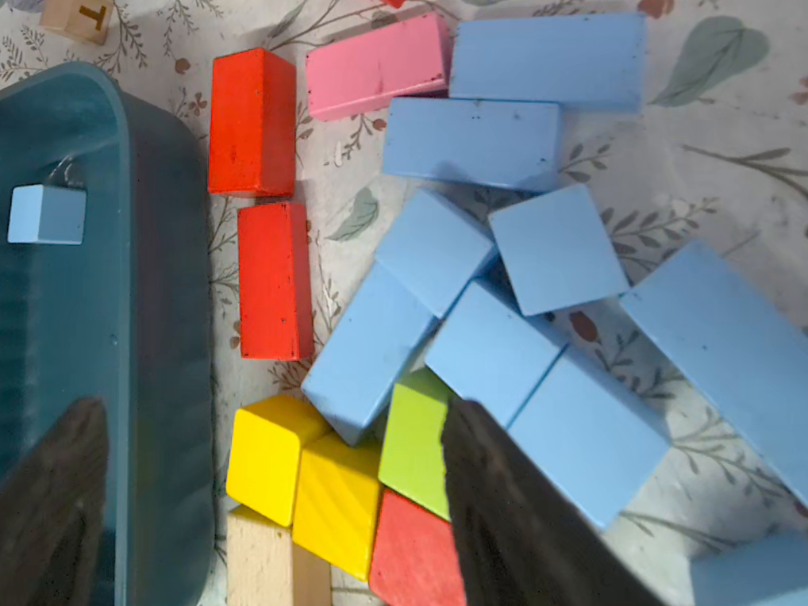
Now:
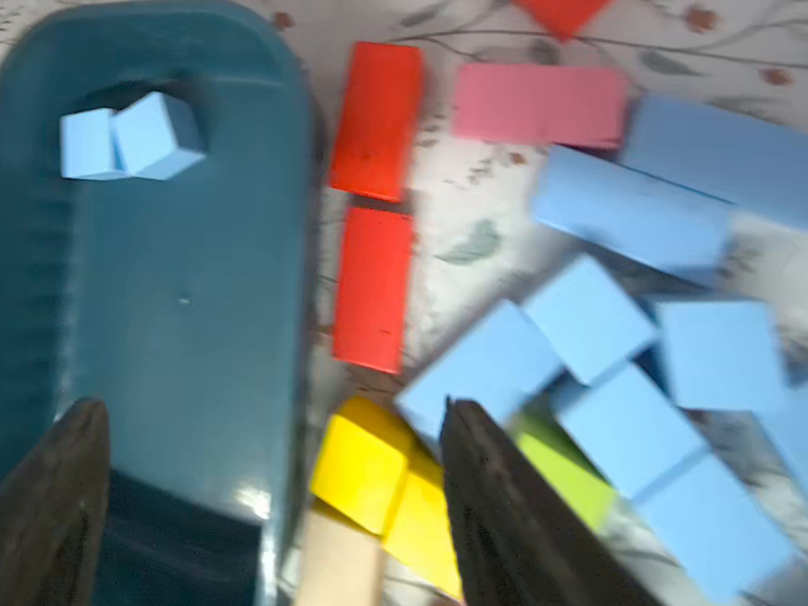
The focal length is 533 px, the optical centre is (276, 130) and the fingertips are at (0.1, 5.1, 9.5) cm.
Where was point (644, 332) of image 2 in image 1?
[484, 249]
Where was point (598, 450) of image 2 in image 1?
[462, 383]
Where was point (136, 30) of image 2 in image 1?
[37, 107]
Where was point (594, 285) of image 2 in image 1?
[434, 217]
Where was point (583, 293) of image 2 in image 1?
[425, 228]
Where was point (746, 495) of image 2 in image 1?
[619, 399]
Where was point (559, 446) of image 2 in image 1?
[435, 390]
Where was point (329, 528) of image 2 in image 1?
[246, 529]
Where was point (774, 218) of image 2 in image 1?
[603, 106]
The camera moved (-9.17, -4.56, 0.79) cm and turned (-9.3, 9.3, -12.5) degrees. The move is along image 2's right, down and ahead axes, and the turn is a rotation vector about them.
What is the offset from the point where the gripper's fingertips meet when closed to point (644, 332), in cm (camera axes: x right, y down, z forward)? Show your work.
Same point in image 1: (484, 249)
Lens distortion: small
Without the rotation = (484, 249) rotated by (9.3, -9.3, 12.5) degrees = (367, 188)
Disparity in x = 367 - 644 = -277 px
Pixels from centre = 367 - 276 = 91 px
Depth = (focal length * move right - pixels from centre * move ahead) / disparity = (533 * (-9.17) - 91 * 0.79) / (-277) = (-4887.61 - 71.89) / (-277) = -4959.5 / (-277) = 17.9 cm
Right of the camera: about 12.4 cm
Down from the camera: about 6.4 cm
Offset = (right, down, depth) - fingertips = (12.4, 6.4, 17.9) - (0.1, 5.1, 9.5) = (12.3, 1.3, 8.4) cm
Is that point where the fingertips would close? no
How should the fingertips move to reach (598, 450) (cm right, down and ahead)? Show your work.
Same point in image 1: (462, 383)
Lens distortion: small
Without the rotation = (462, 383) rotated by (9.3, -9.3, 12.5) degrees = (318, 299)
Disparity in x = 318 - 598 = -280 px
Pixels from centre = 318 - 276 = 42 px
Depth = (focal length * move right - pixels from centre * move ahead) / disparity = (533 * (-9.17) - 42 * 0.79) / (-280) = (-4887.61 - 33.18) / (-280) = -4920.79 / (-280) = 17.6 cm
Right of the camera: about 10.7 cm
Down from the camera: about 9.9 cm
Offset = (right, down, depth) - fingertips = (10.7, 9.9, 17.6) - (0.1, 5.1, 9.5) = (10.6, 4.8, 8.1) cm
Is that point where the fingertips would close? no
